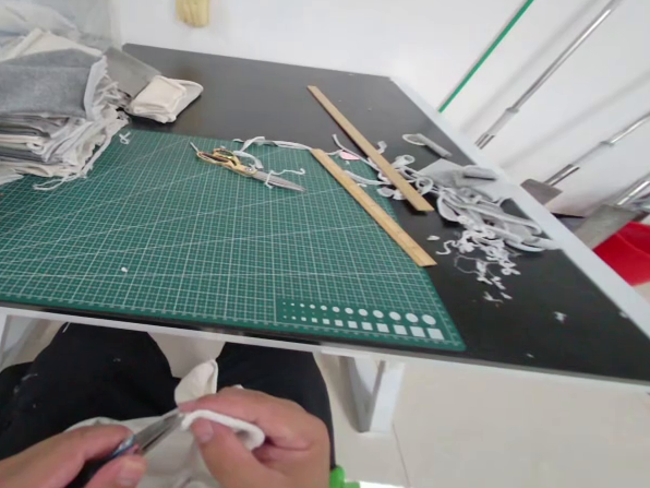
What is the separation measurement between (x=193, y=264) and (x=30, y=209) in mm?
238

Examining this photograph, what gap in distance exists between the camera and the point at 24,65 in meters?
0.29

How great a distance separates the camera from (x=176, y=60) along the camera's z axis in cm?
103.8

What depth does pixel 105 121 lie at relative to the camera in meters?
0.49

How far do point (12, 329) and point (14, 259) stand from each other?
744mm

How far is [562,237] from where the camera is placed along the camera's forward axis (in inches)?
26.11

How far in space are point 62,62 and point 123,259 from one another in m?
0.36

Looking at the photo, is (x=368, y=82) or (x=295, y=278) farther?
(x=368, y=82)

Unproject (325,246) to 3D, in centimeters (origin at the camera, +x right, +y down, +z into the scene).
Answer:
(-0.2, 0.4, 46.4)

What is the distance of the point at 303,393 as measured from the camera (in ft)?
1.65

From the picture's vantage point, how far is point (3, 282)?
0.27 m

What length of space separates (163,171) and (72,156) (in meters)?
0.14

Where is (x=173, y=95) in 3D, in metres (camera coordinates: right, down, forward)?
(-0.300, -0.406, 0.592)

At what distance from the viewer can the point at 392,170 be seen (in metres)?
0.68

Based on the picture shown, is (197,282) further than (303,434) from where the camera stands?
Yes

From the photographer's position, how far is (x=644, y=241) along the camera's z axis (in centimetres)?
213.3

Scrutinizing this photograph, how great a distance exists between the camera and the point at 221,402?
0.651ft

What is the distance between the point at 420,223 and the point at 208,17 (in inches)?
43.68

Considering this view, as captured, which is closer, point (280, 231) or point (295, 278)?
point (295, 278)

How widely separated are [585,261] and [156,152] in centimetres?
69.4

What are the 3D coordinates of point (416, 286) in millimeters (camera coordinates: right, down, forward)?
(99, 63, 465)

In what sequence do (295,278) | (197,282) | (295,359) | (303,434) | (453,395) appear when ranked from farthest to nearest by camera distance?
1. (453,395)
2. (295,359)
3. (295,278)
4. (197,282)
5. (303,434)

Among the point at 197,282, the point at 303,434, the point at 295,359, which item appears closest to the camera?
the point at 303,434
